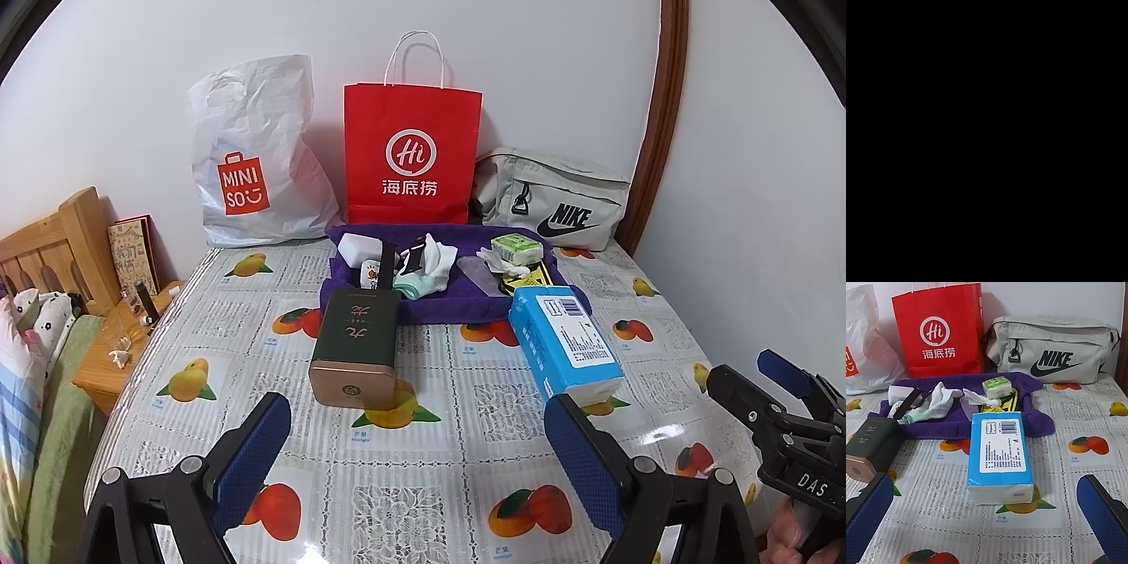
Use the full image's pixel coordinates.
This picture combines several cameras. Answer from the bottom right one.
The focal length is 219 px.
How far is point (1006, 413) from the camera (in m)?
0.391
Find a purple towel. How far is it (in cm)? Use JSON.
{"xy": [953, 425], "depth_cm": 41.4}
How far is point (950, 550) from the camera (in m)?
0.250
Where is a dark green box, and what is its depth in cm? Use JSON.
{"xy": [871, 452], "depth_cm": 32.9}
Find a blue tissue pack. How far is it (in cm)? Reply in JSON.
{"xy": [1000, 455], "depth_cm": 31.2}
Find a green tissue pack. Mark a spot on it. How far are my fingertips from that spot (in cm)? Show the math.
Where the fingertips would meet: pixel (987, 472), depth ≈ 12.9 cm
Green tissue pack: pixel (998, 387), depth ≈ 45.0 cm
Forward = object depth − fingertip depth = 45.0 − 12.9 = 32.1 cm
Right of the fingertips ≈ 2.5 cm
Down from the fingertips ≈ -8.9 cm
Distance = √(forward² + right² + down²) = √(32.1² + 2.5² + (-8.9)²) = 33.4 cm
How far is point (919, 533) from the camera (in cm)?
27.1
